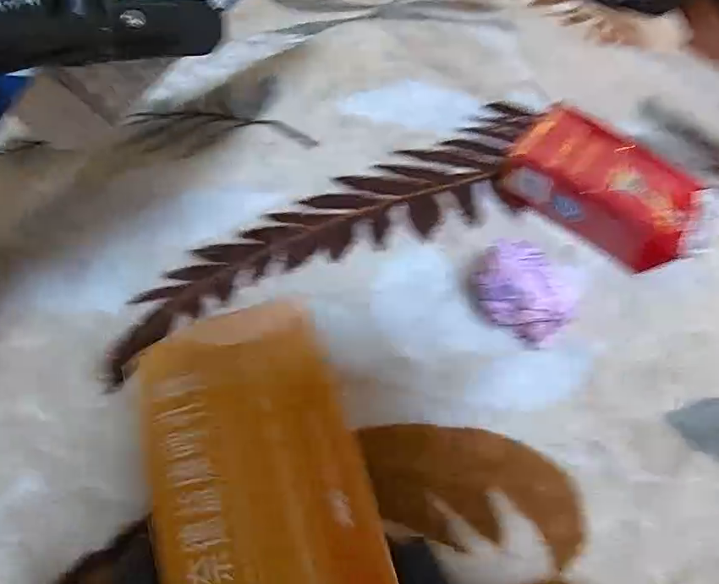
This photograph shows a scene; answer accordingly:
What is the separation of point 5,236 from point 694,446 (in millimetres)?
267

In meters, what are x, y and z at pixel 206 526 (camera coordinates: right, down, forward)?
(-0.030, 0.047, 0.093)

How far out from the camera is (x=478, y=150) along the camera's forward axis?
0.213 m

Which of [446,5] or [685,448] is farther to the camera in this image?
[446,5]

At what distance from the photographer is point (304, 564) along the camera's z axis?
8.9cm

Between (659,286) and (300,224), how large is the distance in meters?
0.132

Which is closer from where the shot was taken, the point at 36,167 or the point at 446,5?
the point at 36,167

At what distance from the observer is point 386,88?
229mm

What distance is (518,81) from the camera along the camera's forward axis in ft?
0.837

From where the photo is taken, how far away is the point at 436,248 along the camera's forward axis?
17.6 centimetres

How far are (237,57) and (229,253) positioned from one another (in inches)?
6.46

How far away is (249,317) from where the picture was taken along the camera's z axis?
12.8cm

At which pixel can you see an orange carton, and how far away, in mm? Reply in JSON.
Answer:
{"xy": [279, 548], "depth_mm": 91}

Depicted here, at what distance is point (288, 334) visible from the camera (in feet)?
0.409

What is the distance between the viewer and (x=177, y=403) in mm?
113

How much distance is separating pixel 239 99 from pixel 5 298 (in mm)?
135

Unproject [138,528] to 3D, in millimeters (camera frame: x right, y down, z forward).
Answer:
(-53, 56, 108)

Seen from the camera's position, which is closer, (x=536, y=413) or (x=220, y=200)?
(x=536, y=413)
